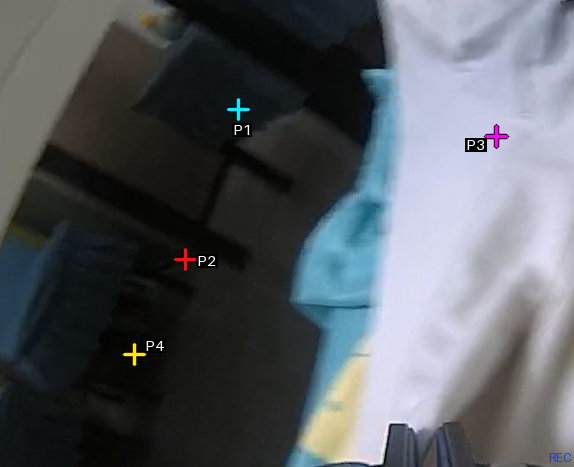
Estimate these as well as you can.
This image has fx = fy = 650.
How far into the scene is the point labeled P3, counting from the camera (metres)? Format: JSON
{"result_m": 0.27}
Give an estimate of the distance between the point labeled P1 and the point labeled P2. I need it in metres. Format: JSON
{"result_m": 0.74}
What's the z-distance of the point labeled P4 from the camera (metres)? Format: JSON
{"result_m": 1.88}
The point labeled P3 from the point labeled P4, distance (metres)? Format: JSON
{"result_m": 1.75}
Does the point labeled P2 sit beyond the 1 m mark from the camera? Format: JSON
{"result": true}
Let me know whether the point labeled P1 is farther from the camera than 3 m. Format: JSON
{"result": false}
